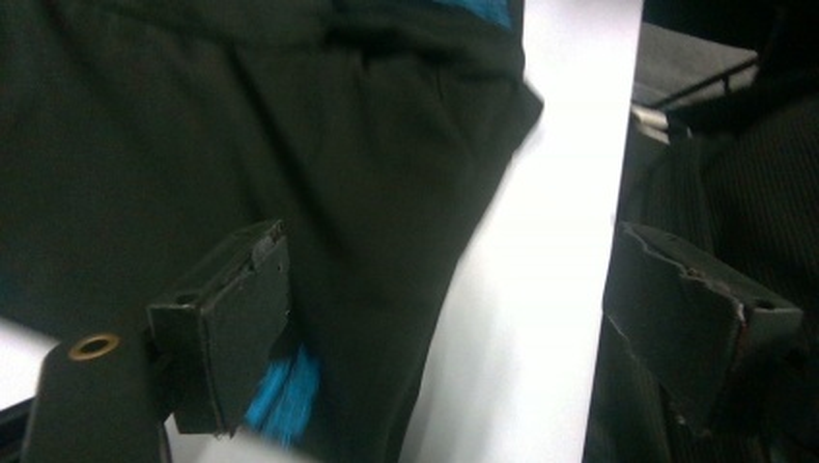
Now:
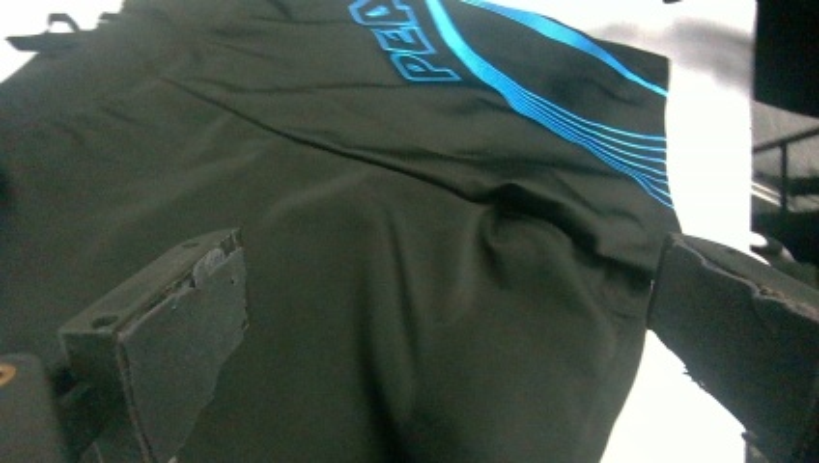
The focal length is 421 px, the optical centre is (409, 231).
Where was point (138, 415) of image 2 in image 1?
on the gripper
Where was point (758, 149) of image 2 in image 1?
[702, 84]
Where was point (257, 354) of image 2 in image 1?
[143, 207]
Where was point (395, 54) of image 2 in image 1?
out of view
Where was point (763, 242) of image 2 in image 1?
[664, 122]
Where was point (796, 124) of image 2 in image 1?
[738, 59]
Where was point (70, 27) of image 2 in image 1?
out of view
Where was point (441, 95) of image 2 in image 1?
out of view
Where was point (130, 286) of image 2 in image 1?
on the gripper
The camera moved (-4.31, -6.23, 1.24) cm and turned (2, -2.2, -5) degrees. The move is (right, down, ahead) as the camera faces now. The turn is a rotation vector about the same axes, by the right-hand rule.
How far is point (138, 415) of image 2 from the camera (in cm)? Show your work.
In image 1: it moves with the camera, so can't triangulate
Depth: about 5.8 cm
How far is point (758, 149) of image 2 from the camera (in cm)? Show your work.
In image 1: (702, 84)
Lens distortion: small
Without the rotation = (702, 84) rotated by (-2, 2.2, 5) degrees = (735, 123)
Disparity in y = 123 - 149 = -26 px
Pixels from centre = 123 - 231 = -108 px
Depth = (focal length * move down - pixels from centre * move ahead) / disparity = (421 * (-6.23) - (-108) * 1.24) / (-26) = (-2622.83 - (-133.92)) / (-26) = -2488.91 / (-26) = 95.7 cm
